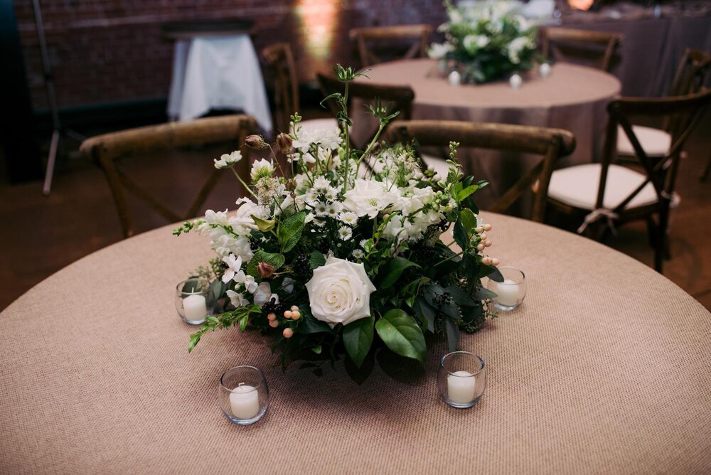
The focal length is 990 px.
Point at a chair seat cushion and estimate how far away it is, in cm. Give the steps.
Pixel: (589, 180)
Opposite edges: (548, 185), (653, 189)
Size in the image = √((653 − 548)² + (189 − 185)²) = 105 px
Real size ≈ 29.1 cm
Depth = focal length × real size / size in the image = 990 × 29.1 / 105 = 274.4 cm
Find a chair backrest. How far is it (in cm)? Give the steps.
Pixel: (496, 141)
Opposite edges: (391, 124), (553, 166)
Size in the image = √((553 − 391)² + (166 − 124)²) = 167 px
Real size ≈ 36.6 cm
Depth = focal length × real size / size in the image = 990 × 36.6 / 167 = 217.0 cm
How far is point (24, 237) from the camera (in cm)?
333.2
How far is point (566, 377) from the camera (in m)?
1.564
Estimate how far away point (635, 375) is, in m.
1.563
